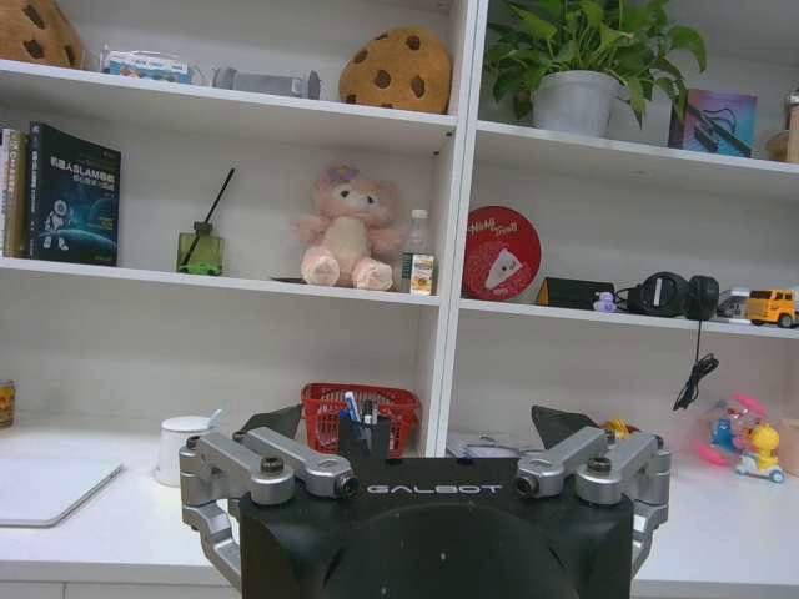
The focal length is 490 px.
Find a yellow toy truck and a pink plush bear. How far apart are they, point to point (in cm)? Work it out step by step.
Yellow toy truck: pixel (772, 306), depth ≈ 108.0 cm
Pink plush bear: pixel (347, 231), depth ≈ 103.0 cm
Gap across the image ≈ 95.1 cm
Depth gap = 108.0 - 103.0 = 5.0 cm
Distance = √(gap across the image² + depth gap²) = √(95.1² + 5.0²) = 95.2 cm
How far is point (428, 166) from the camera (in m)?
1.16
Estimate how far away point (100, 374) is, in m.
1.10
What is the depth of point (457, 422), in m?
1.19
